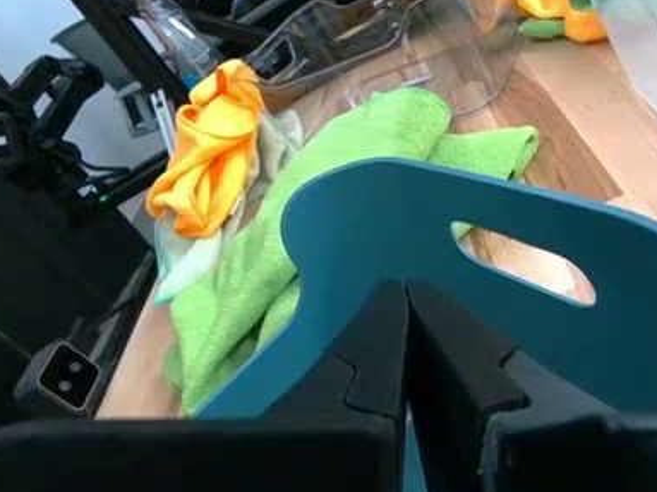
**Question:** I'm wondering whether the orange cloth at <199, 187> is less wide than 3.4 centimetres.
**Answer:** Nope

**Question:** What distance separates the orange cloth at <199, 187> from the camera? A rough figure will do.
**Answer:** 53 centimetres

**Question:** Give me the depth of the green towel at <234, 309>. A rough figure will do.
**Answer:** 31 centimetres

